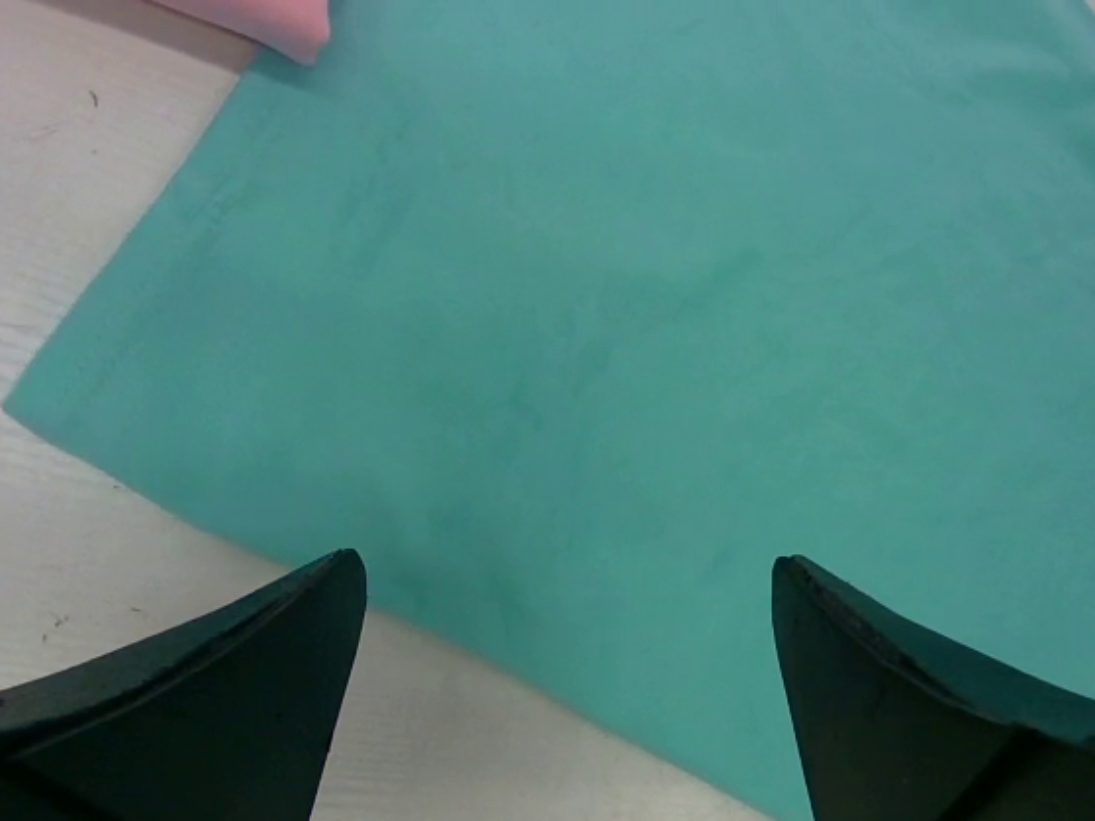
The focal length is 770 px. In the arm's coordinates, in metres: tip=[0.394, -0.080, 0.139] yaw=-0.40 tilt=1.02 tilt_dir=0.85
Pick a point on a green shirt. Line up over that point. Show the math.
Green shirt: pixel (659, 334)
Where the gripper would land: (423, 546)
Error right in the picture: about 0.088 m
Error up in the picture: about 0.080 m
Picture right, in the arm's axes = (cos(yaw), sin(yaw)) = (cos(-0.40), sin(-0.40)) = (0.921, -0.389)
Picture up, in the arm's axes = (-sin(yaw), cos(yaw)) = (0.389, 0.921)
Move = error right * picture right + error up * picture up = 0.088 * (0.921, -0.389) + 0.080 * (0.389, 0.921) = (0.112, 0.039) m
Target = tip + move = (0.394, -0.080) + (0.112, 0.039) = (0.506, -0.041) m
Distance to move = sqrt(0.112^2 + 0.039^2) = 0.119 m
Lined up before the move (within 0.02 m)? 0.119 >= 0.02, so no
